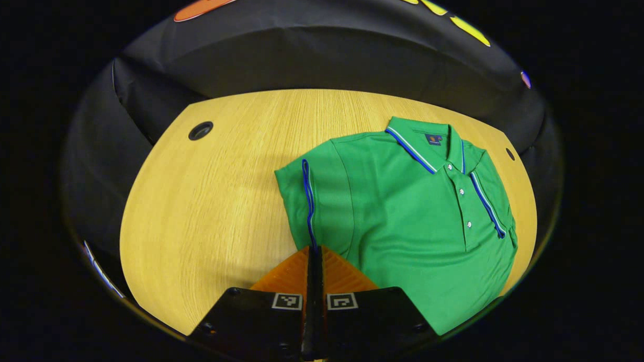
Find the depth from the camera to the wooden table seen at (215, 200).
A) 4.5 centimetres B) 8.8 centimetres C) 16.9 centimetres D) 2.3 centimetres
C)
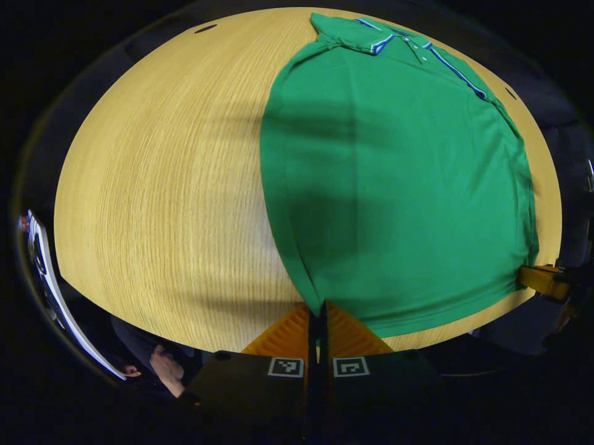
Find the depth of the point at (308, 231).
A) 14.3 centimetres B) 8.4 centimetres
A)
